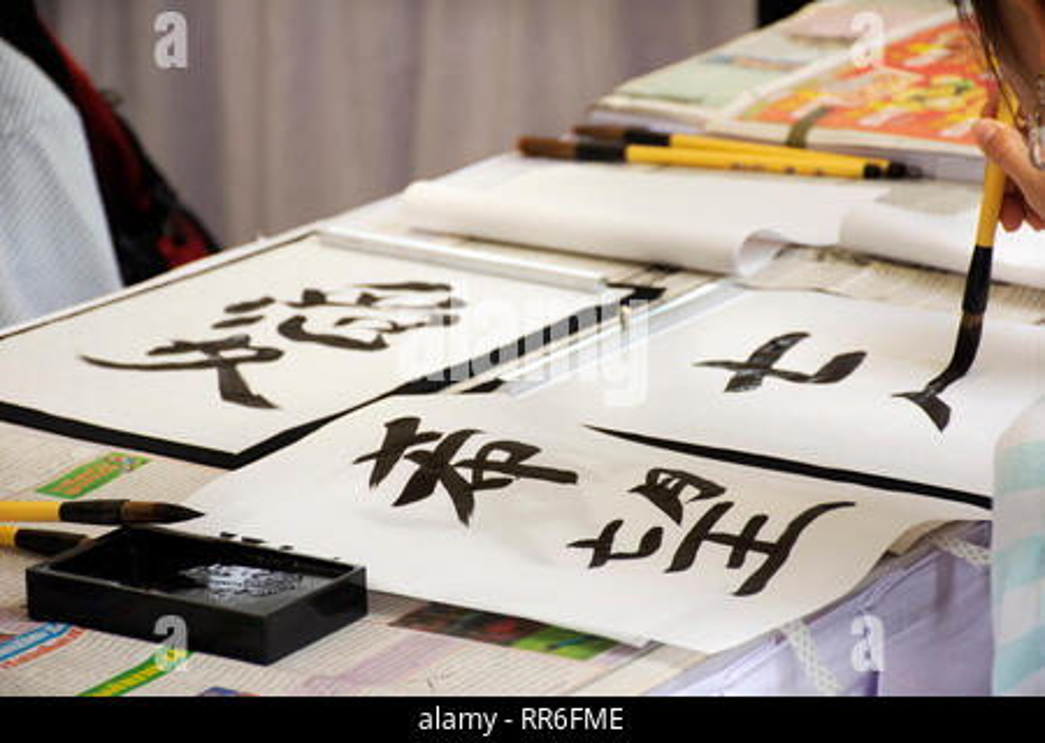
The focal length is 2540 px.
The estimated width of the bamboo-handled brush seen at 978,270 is 0.01m.
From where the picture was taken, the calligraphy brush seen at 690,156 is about 1.58m away.
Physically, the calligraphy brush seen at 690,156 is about 0.23m in length.
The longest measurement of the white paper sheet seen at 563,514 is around 0.32m.
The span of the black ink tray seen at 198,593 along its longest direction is 0.13m.
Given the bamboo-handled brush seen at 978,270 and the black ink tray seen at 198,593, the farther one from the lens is the bamboo-handled brush.
